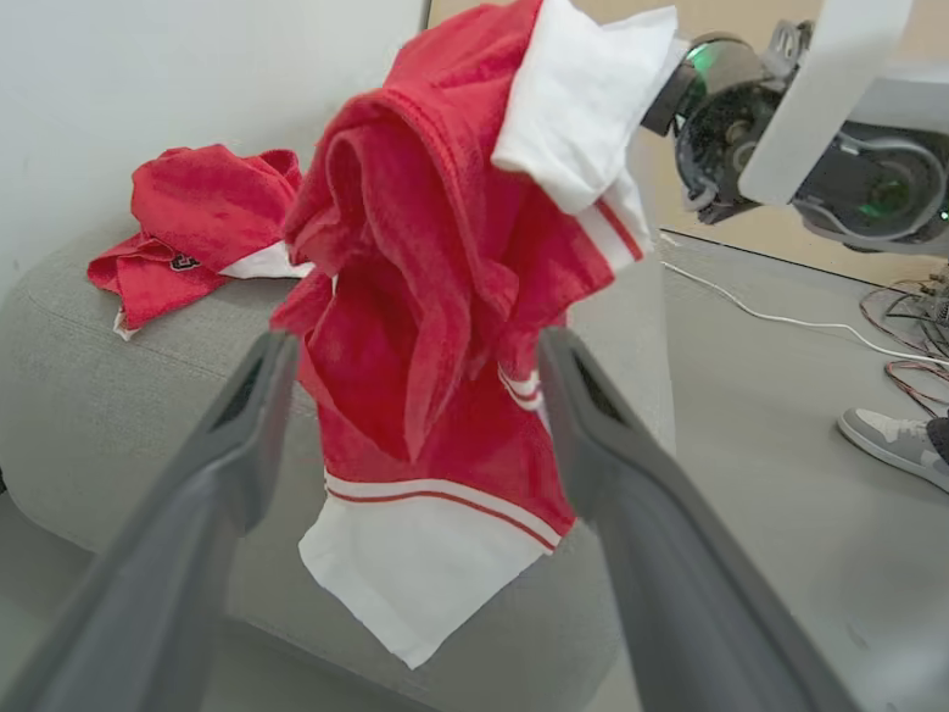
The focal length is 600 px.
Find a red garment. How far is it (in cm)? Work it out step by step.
Position in the image: (210, 195)
Edge pixels: (170, 149), (216, 288)
Size in pixels = sqrt((216 - 170)**2 + (288 - 149)**2) = 146 px
True size ~ 11.6 cm
Distance from the camera = focal length * true size / size in pixels = 600 * 11.6 / 146 = 47.7 cm
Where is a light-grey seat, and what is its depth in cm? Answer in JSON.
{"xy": [101, 399], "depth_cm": 43.7}
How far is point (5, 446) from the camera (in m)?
0.501
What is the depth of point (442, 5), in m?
1.633
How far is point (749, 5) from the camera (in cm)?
144.8
